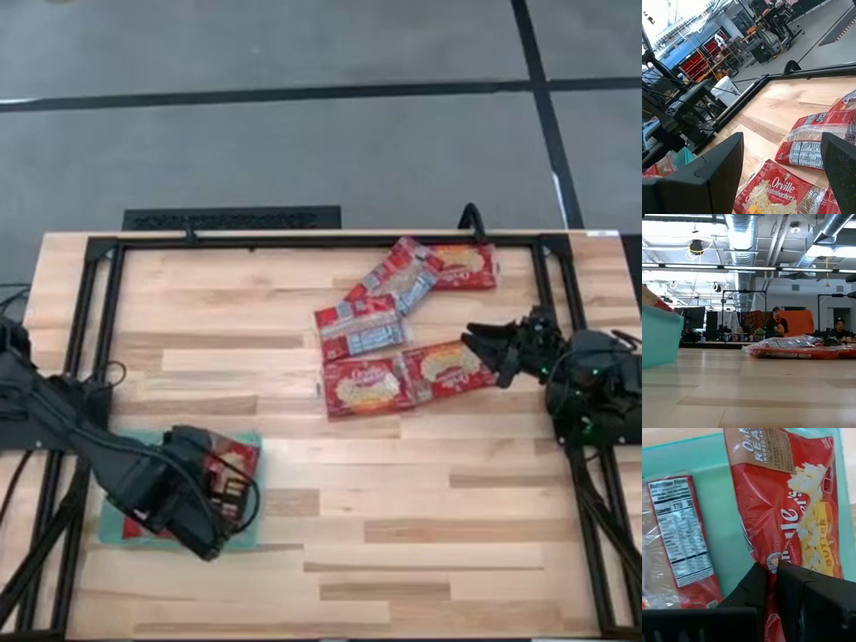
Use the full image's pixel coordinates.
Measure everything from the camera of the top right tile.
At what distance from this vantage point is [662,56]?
473.6 centimetres

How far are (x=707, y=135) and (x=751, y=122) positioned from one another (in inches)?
8.32

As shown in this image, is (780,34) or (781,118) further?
(780,34)

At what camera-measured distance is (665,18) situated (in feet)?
15.153

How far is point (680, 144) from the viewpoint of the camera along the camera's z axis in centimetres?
102.3

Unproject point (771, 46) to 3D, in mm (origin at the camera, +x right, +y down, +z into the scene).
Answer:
(537, -1419, 4544)

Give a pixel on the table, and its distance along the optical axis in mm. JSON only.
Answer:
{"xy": [758, 138], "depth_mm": 488}

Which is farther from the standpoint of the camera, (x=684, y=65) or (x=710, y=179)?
(x=684, y=65)

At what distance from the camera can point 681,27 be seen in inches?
186.92

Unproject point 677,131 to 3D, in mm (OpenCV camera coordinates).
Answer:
(-250, 85, 705)

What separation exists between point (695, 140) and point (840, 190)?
2.279 feet

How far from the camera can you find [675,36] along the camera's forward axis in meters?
4.746

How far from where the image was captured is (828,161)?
0.298ft

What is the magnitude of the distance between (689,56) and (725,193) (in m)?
5.153

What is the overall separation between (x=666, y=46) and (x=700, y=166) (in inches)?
206.25

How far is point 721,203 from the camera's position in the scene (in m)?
0.071

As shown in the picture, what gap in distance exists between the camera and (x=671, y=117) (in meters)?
0.676

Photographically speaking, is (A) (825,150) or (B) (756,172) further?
(B) (756,172)
